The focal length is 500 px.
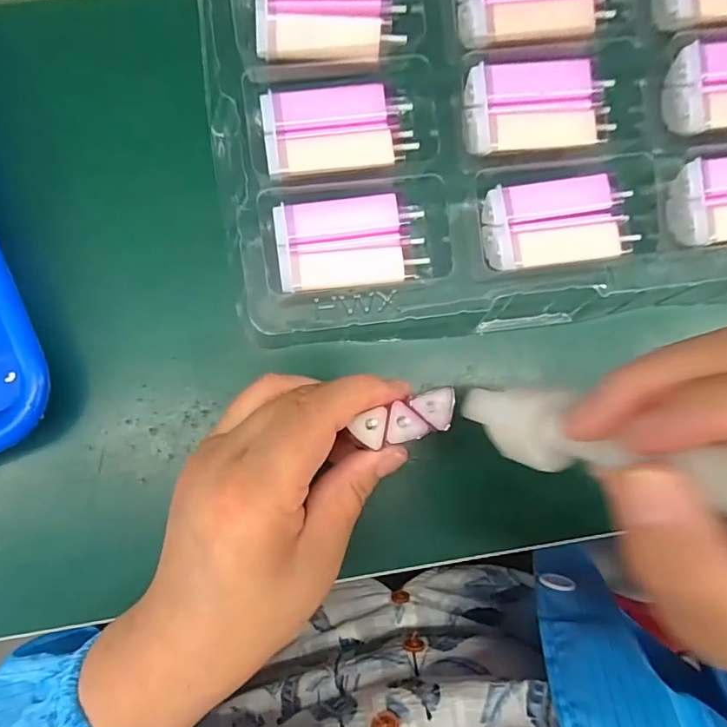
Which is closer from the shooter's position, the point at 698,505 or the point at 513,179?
the point at 698,505

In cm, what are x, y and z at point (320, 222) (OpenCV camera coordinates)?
(-2.1, -6.2, 24.0)

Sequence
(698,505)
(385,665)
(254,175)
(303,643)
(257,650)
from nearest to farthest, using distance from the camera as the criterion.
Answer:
(698,505) < (257,650) < (254,175) < (385,665) < (303,643)

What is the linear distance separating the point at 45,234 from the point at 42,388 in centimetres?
7.2

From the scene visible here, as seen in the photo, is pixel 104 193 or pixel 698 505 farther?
pixel 104 193

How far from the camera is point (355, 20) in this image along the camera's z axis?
10.06 inches

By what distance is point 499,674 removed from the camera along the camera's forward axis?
255 millimetres

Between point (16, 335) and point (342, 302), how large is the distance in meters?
0.139

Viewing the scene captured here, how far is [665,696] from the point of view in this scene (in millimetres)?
209

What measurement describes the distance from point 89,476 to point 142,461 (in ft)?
0.085

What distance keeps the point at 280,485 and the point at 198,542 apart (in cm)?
3.6

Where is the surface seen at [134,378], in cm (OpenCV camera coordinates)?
(-11.1, 0.8, 23.2)

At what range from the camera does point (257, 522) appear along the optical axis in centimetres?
15.7

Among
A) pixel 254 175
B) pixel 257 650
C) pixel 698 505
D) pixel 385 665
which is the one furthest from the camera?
pixel 385 665

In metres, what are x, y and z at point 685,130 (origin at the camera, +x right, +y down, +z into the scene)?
(0.153, -0.109, 0.277)

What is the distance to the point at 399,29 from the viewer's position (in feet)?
0.853

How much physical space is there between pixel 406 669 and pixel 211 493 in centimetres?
16.7

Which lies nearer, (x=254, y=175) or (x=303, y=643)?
(x=254, y=175)

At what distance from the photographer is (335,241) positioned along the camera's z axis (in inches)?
9.49

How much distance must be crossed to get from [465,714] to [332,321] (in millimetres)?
180

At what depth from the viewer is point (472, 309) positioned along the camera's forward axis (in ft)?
0.777

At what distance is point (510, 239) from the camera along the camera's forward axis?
0.249m

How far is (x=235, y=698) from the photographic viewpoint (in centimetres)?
24.7
